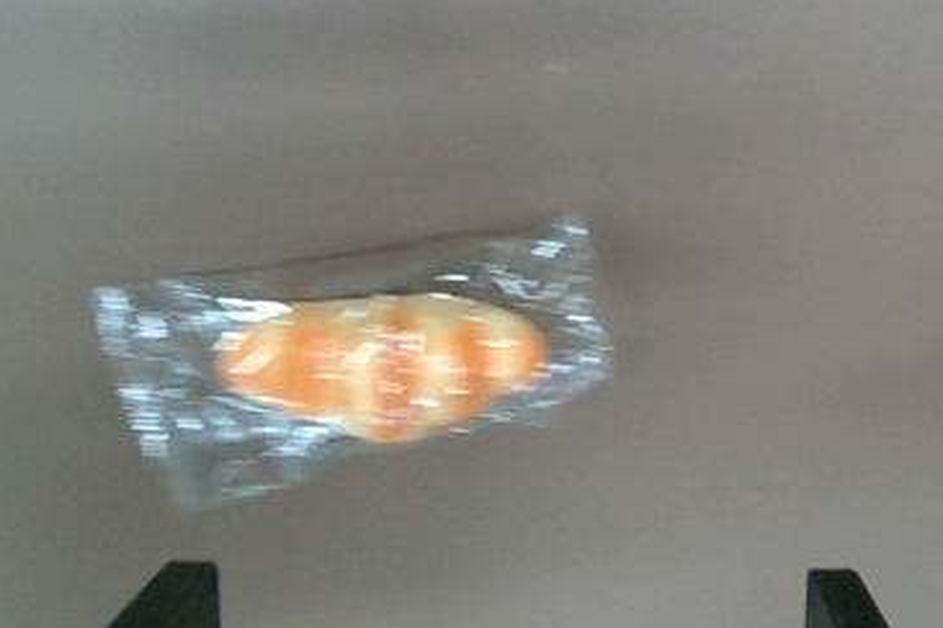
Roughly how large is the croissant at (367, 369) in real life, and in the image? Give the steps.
True size ≈ 14.1 cm
Endpoints: (220, 377), (544, 361)
Apparent size = √((544 - 220)² + (377 - 361)²) = 324 px
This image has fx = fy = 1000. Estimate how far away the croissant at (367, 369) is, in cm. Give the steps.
Depth = focal length · true size / apparent size = 1000 · 14.1 / 324 = 43.5 cm
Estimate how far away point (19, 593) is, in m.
0.452
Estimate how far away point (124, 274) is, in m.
0.418
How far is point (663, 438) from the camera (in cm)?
49.2
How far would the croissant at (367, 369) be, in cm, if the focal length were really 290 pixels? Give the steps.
Depth = focal length · true size / apparent size = 290 · 14.1 / 324 = 12.6 cm
